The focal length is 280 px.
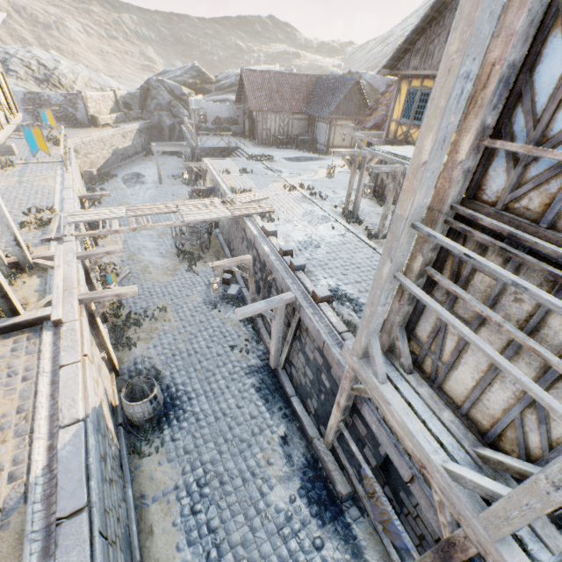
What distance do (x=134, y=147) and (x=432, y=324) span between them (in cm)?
3783

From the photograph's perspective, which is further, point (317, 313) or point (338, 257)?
point (338, 257)

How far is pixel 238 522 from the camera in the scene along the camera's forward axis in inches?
247

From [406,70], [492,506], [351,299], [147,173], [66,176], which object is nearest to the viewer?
[492,506]

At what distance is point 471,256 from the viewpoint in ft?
10.0

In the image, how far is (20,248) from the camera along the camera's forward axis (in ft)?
27.1

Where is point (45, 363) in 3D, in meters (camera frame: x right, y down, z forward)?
(-4.97, 1.73, 5.93)

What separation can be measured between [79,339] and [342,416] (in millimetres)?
6287

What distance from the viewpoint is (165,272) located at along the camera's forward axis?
14.7m

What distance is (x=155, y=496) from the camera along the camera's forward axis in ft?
22.2

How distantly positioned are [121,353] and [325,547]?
28.3 ft

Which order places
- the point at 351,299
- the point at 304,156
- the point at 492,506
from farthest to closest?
1. the point at 304,156
2. the point at 351,299
3. the point at 492,506

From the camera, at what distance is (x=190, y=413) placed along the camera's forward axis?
865 centimetres

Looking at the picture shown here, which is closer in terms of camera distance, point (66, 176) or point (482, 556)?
point (482, 556)

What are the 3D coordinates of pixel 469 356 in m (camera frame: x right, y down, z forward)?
(2.84, 1.14, 4.23)

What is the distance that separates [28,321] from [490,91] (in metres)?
9.55

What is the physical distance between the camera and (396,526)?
507 centimetres

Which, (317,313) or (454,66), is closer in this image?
(454,66)

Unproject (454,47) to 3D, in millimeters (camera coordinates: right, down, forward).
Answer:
(1712, -2301, 2773)

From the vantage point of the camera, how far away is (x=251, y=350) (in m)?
10.8

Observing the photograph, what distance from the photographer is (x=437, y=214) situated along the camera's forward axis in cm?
392

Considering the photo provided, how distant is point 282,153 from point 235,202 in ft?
46.0

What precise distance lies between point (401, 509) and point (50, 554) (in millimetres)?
5801
